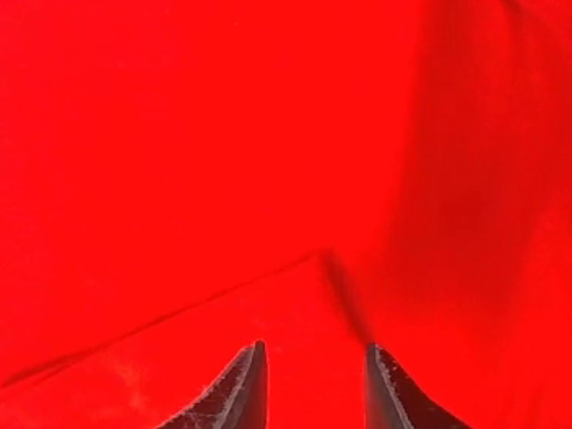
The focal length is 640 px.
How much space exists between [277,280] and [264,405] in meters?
0.048

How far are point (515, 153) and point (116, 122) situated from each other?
10.9 cm

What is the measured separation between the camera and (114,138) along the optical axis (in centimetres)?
18.7

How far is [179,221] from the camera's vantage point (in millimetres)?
184

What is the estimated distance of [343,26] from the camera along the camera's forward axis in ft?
0.533

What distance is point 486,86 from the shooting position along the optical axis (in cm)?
15.3

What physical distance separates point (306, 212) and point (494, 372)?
0.067 meters

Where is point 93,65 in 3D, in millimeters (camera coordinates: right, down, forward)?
(-54, -41, 185)

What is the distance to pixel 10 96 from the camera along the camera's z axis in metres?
0.196

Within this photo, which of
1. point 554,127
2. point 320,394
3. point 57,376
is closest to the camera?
point 554,127

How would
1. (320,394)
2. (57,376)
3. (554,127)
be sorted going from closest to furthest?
1. (554,127)
2. (320,394)
3. (57,376)

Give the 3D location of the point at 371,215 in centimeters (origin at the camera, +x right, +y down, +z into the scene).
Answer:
(2.2, 0.0, 16.5)

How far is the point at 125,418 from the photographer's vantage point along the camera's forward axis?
19.6 centimetres

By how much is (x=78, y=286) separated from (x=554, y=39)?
150 millimetres

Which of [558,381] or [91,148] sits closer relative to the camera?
[558,381]

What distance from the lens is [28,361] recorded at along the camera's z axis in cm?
20.8

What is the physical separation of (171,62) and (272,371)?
0.090 meters

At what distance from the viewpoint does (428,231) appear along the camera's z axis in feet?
0.534

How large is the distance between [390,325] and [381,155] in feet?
0.150

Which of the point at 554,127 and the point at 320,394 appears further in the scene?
the point at 320,394

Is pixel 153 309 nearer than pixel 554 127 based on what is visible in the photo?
No

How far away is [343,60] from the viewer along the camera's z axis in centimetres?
16.3

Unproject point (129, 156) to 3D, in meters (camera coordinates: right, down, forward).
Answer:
(-0.044, -0.016, 0.186)
